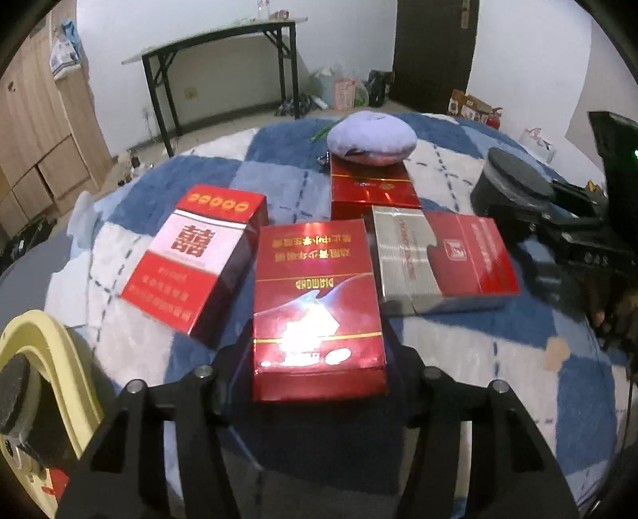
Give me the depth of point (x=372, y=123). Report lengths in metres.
The camera is separated from point (x=372, y=123) by 0.137 metres.
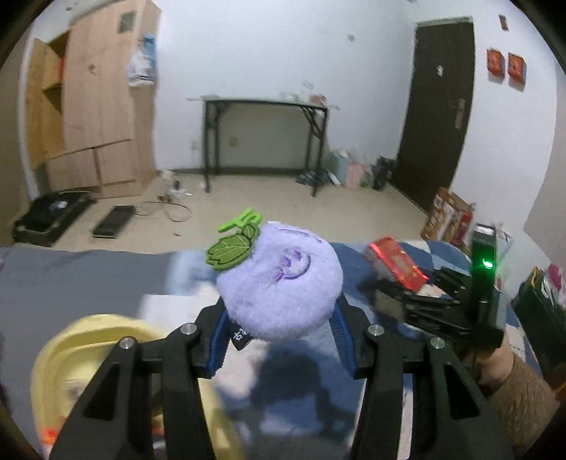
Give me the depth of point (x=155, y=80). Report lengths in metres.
The camera is separated from point (x=155, y=80) by 1.231 metres.
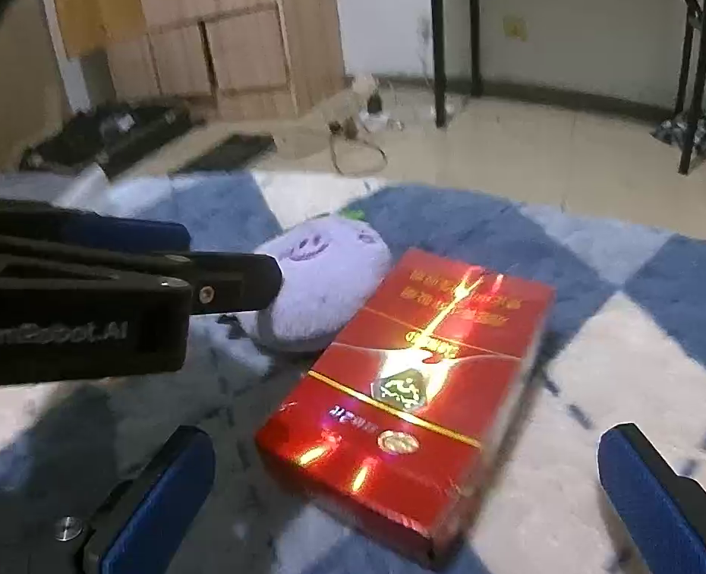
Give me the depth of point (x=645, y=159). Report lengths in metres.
The camera is separated from point (x=645, y=159) by 1.213 metres.
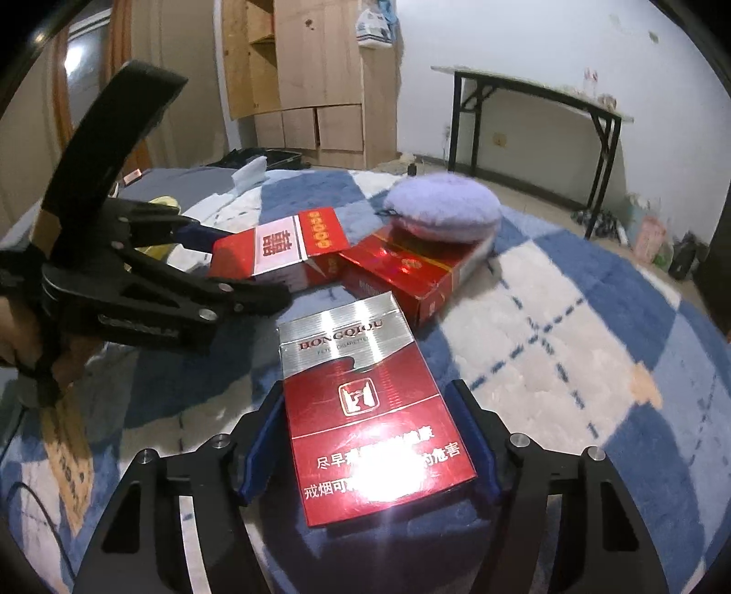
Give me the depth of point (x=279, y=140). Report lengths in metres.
The camera is separated from point (x=279, y=140) by 1.743 metres.
